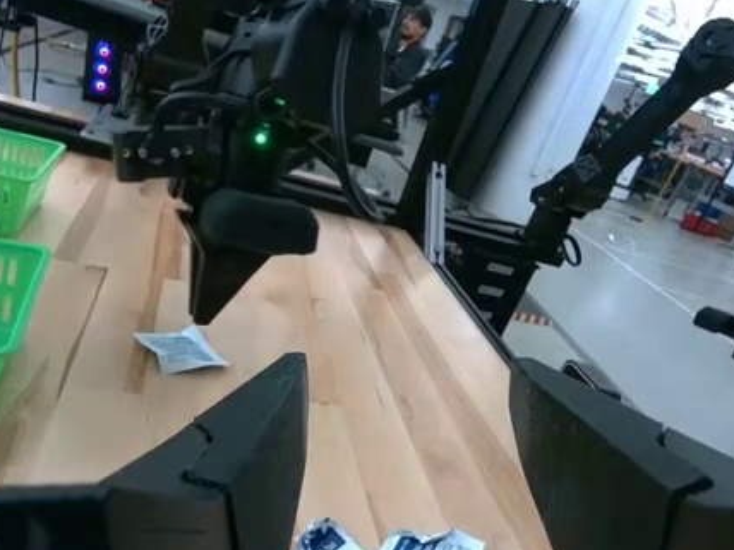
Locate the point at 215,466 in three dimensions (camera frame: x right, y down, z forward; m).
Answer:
(-0.017, 0.022, 0.063)

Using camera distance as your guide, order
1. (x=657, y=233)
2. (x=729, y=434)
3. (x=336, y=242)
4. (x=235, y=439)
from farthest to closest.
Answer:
(x=657, y=233), (x=729, y=434), (x=336, y=242), (x=235, y=439)

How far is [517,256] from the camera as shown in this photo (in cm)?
87.1

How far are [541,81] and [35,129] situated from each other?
339.9 cm

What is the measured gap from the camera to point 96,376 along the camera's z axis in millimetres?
335

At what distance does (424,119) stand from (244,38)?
1.774 ft

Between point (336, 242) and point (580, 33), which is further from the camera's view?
point (580, 33)

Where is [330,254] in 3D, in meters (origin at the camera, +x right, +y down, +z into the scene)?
(-0.041, -0.023, 0.625)

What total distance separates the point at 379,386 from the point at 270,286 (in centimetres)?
14.9

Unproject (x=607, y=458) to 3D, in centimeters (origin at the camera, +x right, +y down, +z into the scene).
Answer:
(3.1, 2.4, 7.2)

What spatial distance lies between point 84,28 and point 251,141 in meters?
0.828

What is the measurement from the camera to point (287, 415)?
8.4 cm

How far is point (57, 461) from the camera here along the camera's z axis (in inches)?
10.74

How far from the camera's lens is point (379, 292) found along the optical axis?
58.0cm

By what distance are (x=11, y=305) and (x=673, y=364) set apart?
2.719 meters

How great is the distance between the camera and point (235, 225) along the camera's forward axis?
29.2cm

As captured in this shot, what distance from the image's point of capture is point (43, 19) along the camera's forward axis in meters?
0.966

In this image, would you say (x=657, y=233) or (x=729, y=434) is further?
(x=657, y=233)

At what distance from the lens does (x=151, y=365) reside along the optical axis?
1.186ft

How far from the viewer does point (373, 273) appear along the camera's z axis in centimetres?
61.6

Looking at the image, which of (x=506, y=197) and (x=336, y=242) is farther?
(x=506, y=197)

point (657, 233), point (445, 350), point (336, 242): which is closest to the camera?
point (445, 350)

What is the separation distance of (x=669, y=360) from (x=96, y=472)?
107.24 inches
